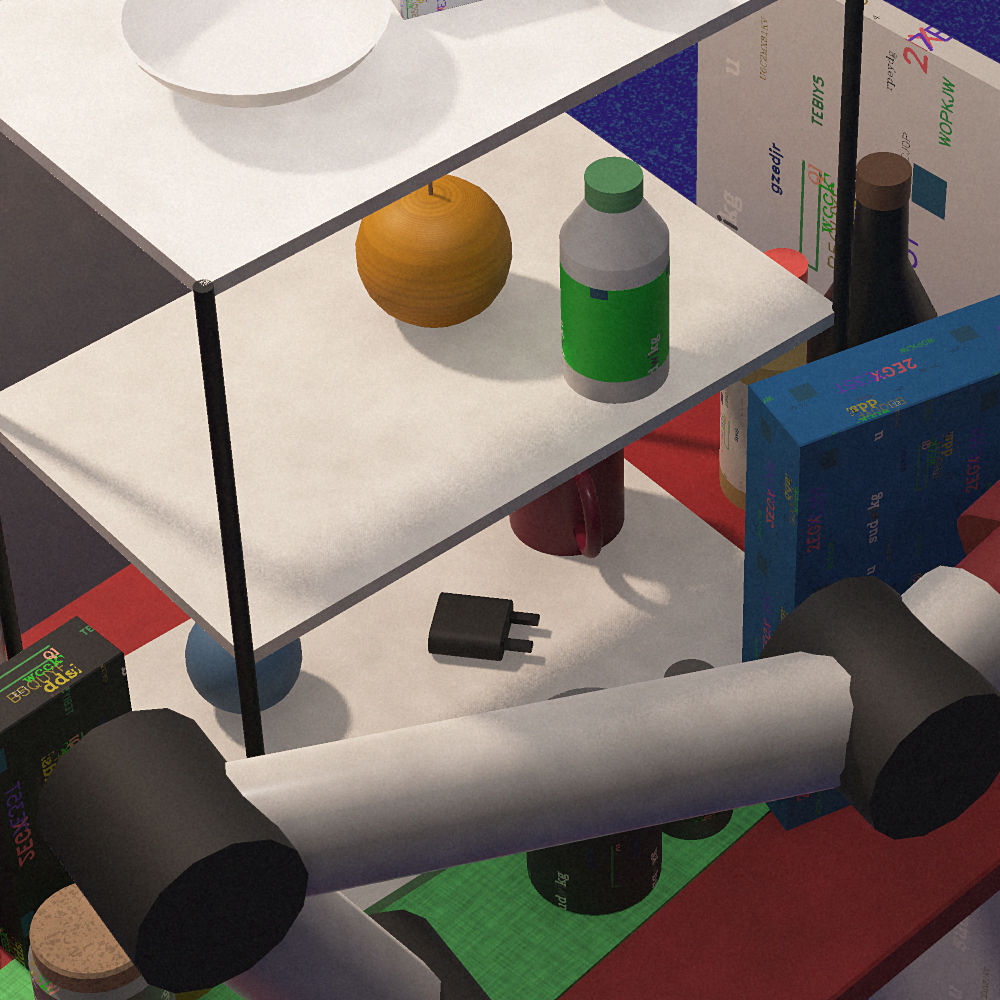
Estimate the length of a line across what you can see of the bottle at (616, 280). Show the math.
Physical size ≈ 5.6 cm
Opposite edges: (560, 280), (669, 280)
Size in the image = 669 - 560 = 109 px
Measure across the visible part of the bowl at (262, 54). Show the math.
Physical size ≈ 11.3 cm
Opposite edges: (128, 54), (368, 54)
Size in the image = 368 - 128 = 240 px
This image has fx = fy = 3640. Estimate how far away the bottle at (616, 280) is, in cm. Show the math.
Distance = focal length · physical size / size in the image = 3640 · 5.6 / 109 = 187.0 cm
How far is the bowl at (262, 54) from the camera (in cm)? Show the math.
Distance = focal length · physical size / size in the image = 3640 · 11.3 / 240 = 171.4 cm
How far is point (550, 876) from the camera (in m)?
1.96
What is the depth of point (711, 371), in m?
1.93
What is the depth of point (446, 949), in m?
1.81
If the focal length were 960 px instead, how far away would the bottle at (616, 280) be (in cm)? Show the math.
Distance = focal length · physical size / size in the image = 960 · 5.6 / 109 = 49.3 cm
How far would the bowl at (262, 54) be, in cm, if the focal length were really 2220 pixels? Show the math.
Distance = focal length · physical size / size in the image = 2220 · 11.3 / 240 = 104.5 cm
